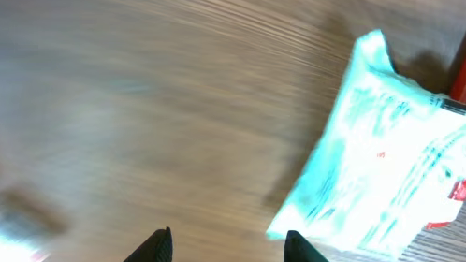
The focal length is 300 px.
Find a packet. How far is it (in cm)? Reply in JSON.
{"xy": [408, 139], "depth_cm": 14.3}
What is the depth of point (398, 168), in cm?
15.3
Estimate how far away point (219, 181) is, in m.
0.190
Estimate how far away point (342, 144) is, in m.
0.159
